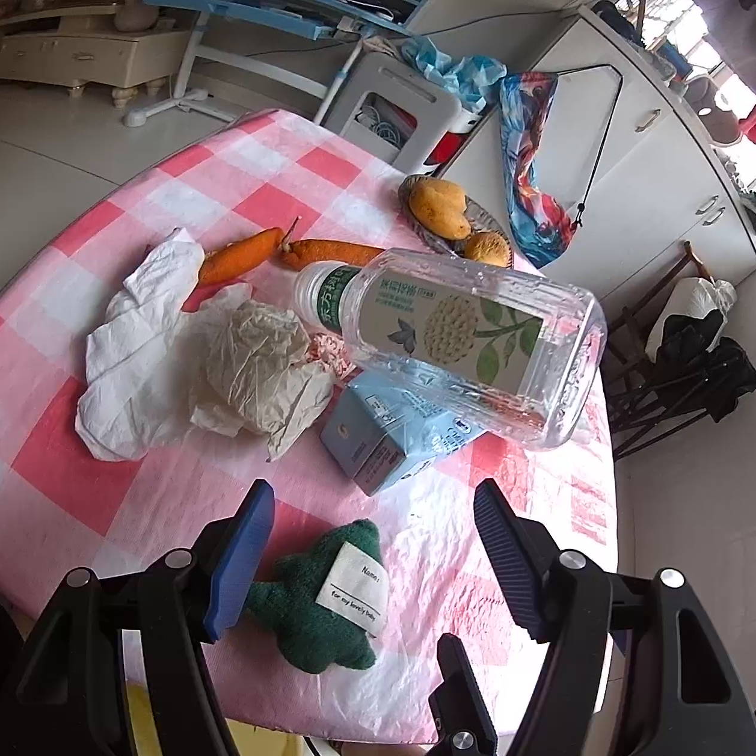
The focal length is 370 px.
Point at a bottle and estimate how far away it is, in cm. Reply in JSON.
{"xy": [506, 349], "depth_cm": 12.6}
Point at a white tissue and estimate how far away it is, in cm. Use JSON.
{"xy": [165, 370], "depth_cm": 17.3}
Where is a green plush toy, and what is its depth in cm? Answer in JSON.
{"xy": [315, 639], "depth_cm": 13.3}
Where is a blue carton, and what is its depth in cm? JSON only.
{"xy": [382, 432], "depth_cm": 17.4}
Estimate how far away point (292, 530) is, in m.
0.178
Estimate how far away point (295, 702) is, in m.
0.132
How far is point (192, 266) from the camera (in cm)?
19.4
